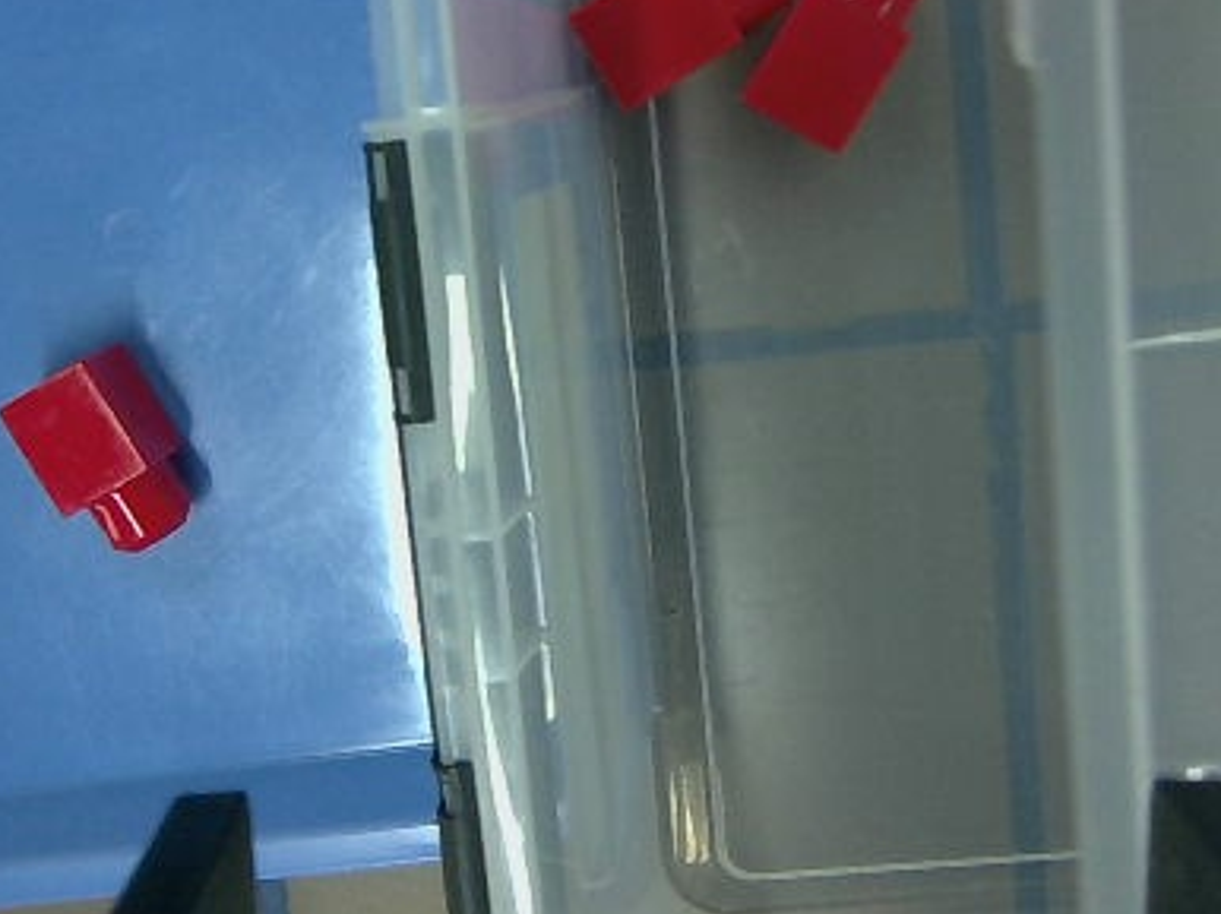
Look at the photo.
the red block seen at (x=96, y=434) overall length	57 millimetres
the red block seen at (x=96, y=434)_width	40 millimetres
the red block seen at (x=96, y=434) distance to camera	422 millimetres
